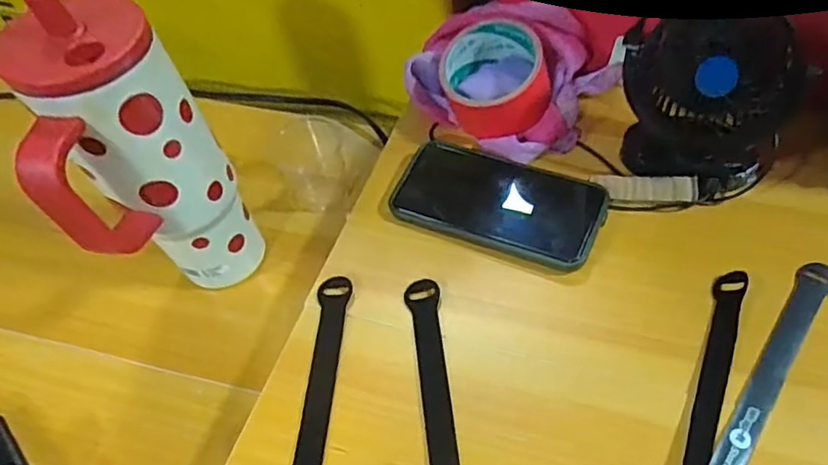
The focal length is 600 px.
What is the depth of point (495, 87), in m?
0.47
